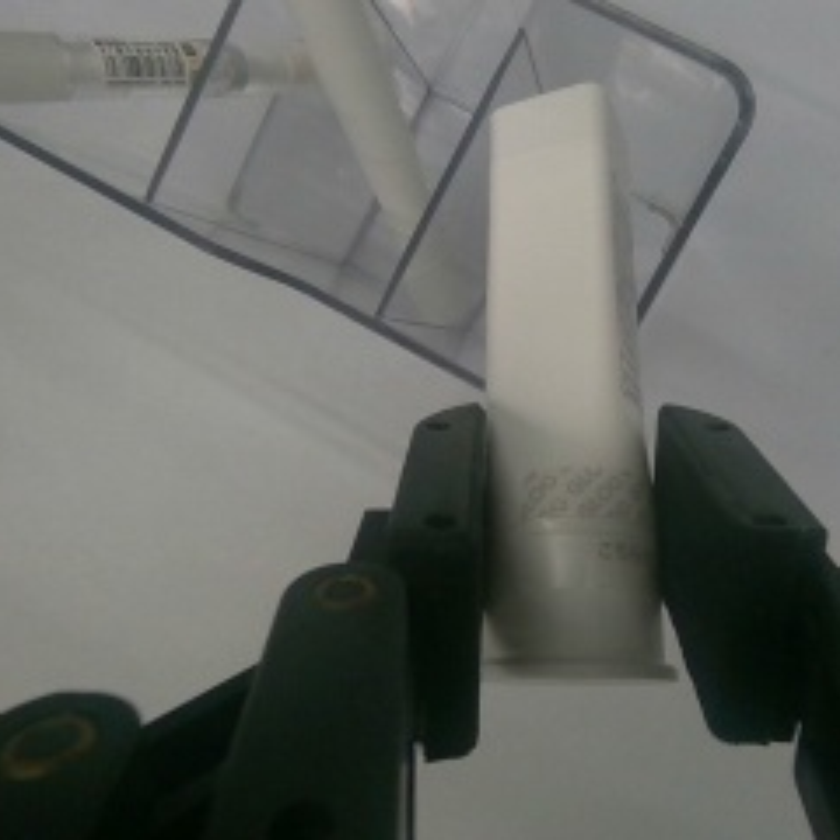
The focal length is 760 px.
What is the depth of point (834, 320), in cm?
20.6
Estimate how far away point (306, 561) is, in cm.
23.4
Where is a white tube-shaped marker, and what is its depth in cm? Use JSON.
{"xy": [572, 579], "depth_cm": 8.6}
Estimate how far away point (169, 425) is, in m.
0.24
